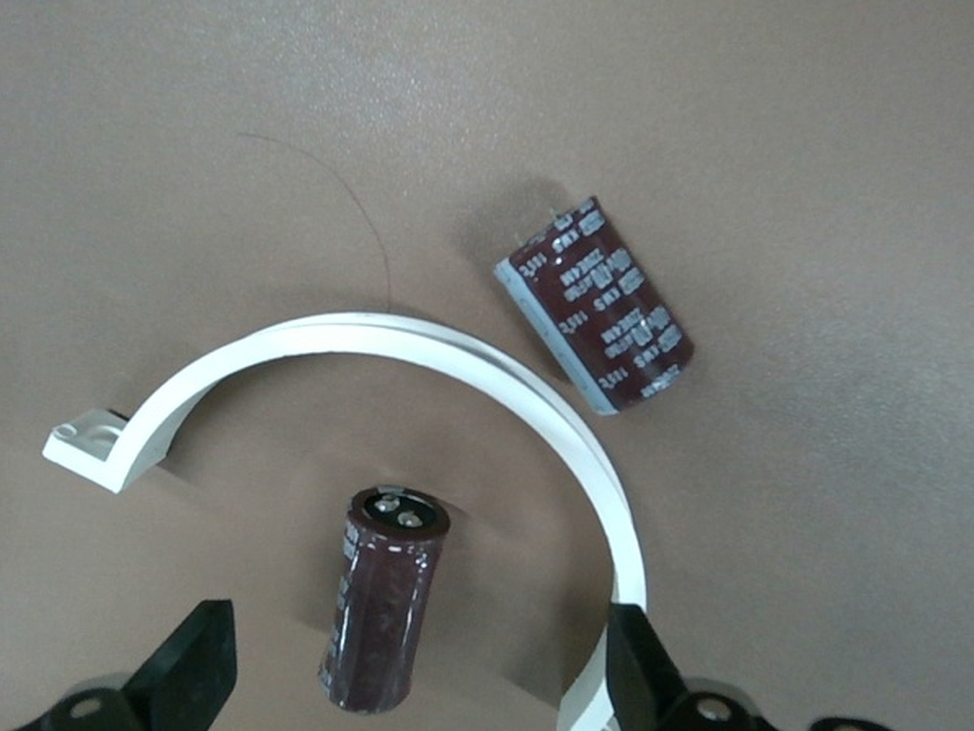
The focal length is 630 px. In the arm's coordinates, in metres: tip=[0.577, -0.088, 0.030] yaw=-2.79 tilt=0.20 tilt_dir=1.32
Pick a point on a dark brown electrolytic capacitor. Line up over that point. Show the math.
Dark brown electrolytic capacitor: at (384, 601)
Where the gripper would land: (430, 602)
Error right in the picture ~ -0.013 m
Error up in the picture ~ 0.004 m
Picture right, in the arm's axes = (cos(yaw), sin(yaw)) = (cos(-2.79), sin(-2.79)) = (-0.939, -0.344)
Picture up, in the arm's axes = (-sin(yaw), cos(yaw)) = (0.344, -0.939)
Move = error right * picture right + error up * picture up = -0.013 * (-0.939, -0.344) + 0.004 * (0.344, -0.939) = (0.014, 0.001) m
Target = tip + move = (0.577, -0.088) + (0.014, 0.001) = (0.591, -0.087) m
Distance to move = sqrt(0.014**2 + 0.001**2) = 0.014 m
Lined up before the move (within 0.02 m)? 0.014 < 0.02, so yes
